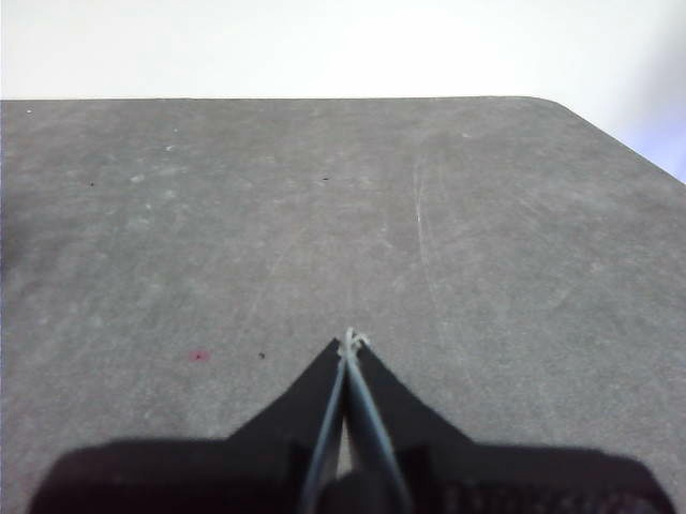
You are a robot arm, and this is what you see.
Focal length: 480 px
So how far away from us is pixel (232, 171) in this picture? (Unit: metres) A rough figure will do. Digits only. 0.51
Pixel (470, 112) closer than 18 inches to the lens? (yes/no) no
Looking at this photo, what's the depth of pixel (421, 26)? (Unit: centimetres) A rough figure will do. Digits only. 69
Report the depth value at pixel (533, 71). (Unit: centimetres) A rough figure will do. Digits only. 74
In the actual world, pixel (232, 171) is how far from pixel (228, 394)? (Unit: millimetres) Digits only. 298
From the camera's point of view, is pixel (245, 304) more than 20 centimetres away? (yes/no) yes
